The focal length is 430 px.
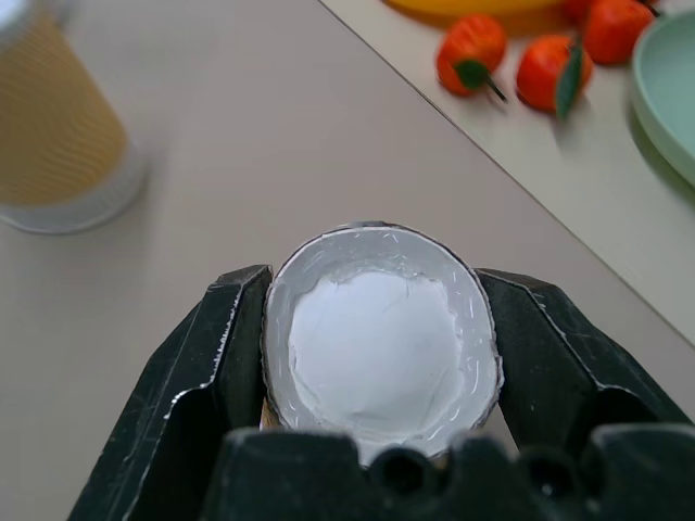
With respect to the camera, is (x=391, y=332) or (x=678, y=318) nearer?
(x=391, y=332)

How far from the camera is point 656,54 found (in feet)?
0.885

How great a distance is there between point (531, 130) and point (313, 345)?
0.737 ft

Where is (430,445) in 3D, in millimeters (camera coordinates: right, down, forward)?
(15, 32, 74)

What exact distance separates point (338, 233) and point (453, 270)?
26mm

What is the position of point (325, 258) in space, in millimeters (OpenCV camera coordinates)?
(-4, 0, 94)

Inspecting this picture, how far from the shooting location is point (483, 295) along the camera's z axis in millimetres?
90

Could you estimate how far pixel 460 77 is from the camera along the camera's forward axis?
9.63 inches

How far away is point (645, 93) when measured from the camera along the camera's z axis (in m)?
0.242

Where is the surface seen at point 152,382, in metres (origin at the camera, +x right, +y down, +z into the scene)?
(-0.027, 0.018, 0.062)

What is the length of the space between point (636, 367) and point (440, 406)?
0.107ft

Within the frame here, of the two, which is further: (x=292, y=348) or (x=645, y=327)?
(x=645, y=327)

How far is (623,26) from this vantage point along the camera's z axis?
0.858 feet

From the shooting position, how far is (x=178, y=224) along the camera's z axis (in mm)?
209

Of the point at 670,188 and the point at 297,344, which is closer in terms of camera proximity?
the point at 297,344

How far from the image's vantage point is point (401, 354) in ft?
0.278

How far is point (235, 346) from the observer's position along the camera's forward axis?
69mm

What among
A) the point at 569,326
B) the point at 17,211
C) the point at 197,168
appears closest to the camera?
the point at 569,326

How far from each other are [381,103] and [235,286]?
0.212 metres

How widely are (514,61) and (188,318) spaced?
11.25 inches

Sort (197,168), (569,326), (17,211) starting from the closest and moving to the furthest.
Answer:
(569,326) < (17,211) < (197,168)

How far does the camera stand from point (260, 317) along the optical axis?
0.290 feet
